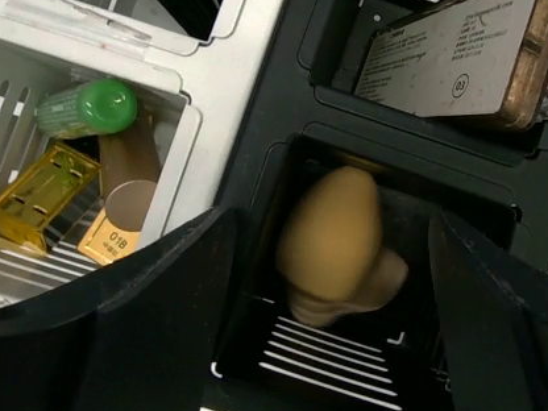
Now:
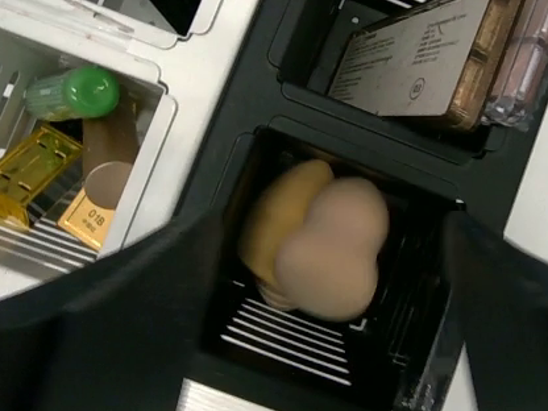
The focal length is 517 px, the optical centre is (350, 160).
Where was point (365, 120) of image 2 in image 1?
[406, 122]
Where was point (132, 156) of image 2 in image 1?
[155, 173]
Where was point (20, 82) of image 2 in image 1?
[30, 99]
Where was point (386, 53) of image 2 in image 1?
[418, 49]
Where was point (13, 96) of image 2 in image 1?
[24, 115]
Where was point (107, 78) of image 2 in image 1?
[123, 90]
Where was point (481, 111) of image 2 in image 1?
[537, 107]
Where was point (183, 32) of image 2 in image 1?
[204, 36]
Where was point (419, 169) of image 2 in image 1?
[468, 173]
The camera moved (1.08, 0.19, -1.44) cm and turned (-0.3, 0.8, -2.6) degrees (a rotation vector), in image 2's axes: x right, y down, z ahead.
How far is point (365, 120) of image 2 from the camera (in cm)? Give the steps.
In image 1: (406, 122)
Lens distortion: small
Without the rotation = (406, 122) rotated by (0.3, -0.8, 2.6) degrees = (400, 122)
Disparity in x = 400 - 365 = 35 px
Pixels from centre = 400 - 350 = 50 px
Depth = (focal length * move right - pixels from centre * move ahead) / disparity = (517 * 1.08 - 50 * (-1.44)) / 35 = (558.36 - (-72)) / 35 = 630.36 / 35 = 18.0 cm
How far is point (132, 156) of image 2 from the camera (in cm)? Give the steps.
In image 1: (155, 173)
Lens distortion: small
Without the rotation = (155, 173) rotated by (0.3, -0.8, 2.6) degrees = (146, 161)
Disparity in x = 146 - 132 = 14 px
Pixels from centre = 146 - 350 = -204 px
Depth = (focal length * move right - pixels from centre * move ahead) / disparity = (517 * 1.08 - (-204) * (-1.44)) / 14 = (558.36 - 293.76) / 14 = 264.6 / 14 = 18.9 cm
